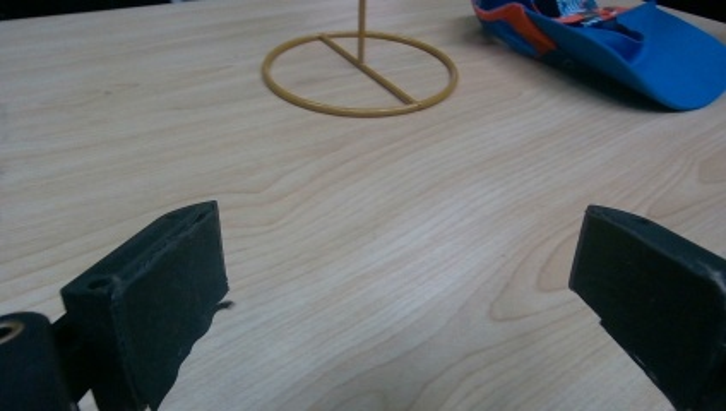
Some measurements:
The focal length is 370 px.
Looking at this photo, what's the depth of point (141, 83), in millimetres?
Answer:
approx. 284 millimetres
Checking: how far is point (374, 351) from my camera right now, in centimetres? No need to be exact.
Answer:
approx. 14 centimetres
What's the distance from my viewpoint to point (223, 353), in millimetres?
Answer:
approx. 134 millimetres
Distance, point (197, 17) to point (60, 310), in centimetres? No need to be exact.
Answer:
approx. 36 centimetres
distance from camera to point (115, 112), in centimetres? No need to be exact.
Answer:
approx. 25 centimetres
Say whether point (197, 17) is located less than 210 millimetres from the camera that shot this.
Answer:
no
